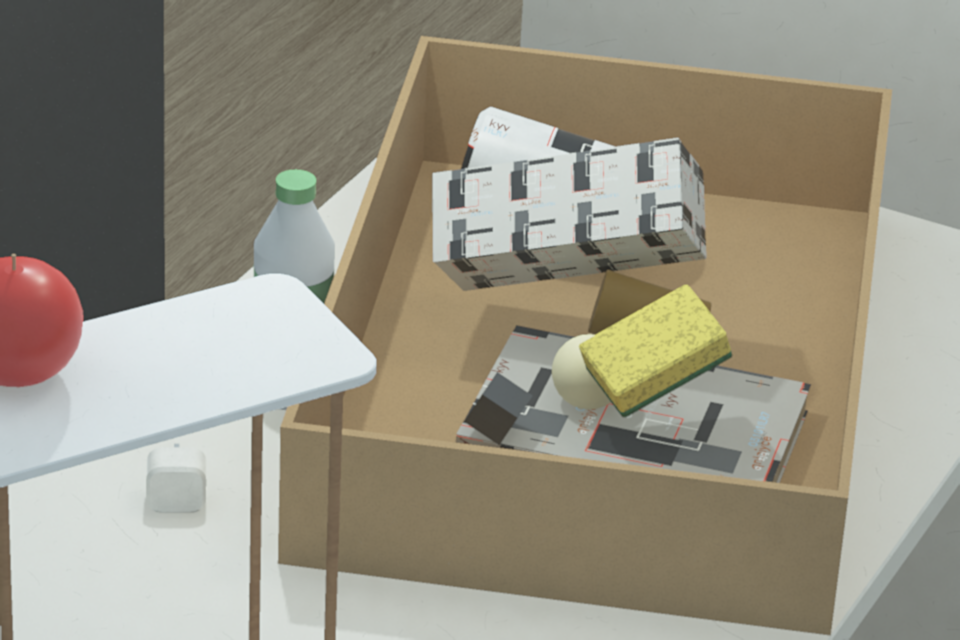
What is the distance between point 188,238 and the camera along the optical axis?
4542mm

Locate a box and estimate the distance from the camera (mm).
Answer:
(569, 215), 2632 mm

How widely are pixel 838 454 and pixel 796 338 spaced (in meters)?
0.163

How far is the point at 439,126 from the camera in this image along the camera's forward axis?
116.57 inches

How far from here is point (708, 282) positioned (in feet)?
9.302

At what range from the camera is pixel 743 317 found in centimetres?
279.2

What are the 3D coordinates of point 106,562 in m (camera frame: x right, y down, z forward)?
(-0.269, 0.174, 2.480)

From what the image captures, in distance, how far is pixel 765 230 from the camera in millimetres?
2910

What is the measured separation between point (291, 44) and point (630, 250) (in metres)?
2.426

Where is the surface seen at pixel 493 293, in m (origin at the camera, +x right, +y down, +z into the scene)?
(0.011, -0.022, 2.805)

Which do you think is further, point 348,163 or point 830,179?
point 348,163

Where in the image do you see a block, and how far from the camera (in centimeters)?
[498,408], 256.1 centimeters

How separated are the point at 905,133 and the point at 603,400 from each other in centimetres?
60.9

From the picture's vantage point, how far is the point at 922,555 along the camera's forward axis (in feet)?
10.825

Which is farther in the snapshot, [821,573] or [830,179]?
[830,179]

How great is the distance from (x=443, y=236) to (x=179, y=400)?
59.0cm

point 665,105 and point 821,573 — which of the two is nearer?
point 821,573

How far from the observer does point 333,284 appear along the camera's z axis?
8.482 feet

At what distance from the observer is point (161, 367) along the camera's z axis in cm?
213.4
